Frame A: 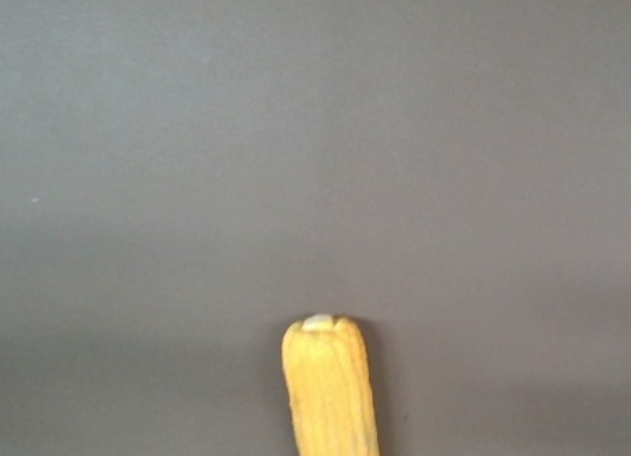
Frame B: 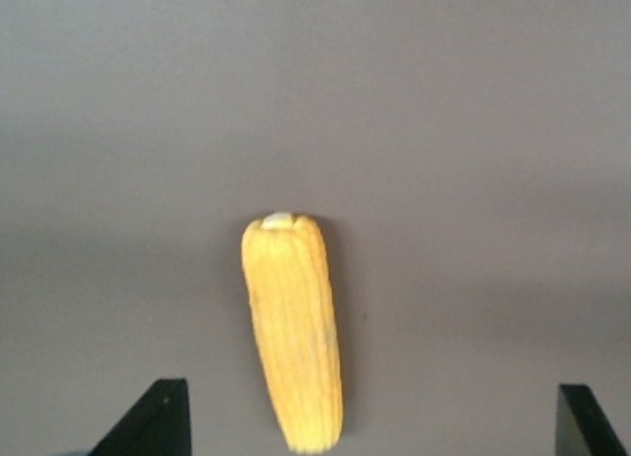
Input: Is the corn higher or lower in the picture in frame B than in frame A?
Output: Higher.
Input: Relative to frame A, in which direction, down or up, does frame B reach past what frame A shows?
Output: Down.
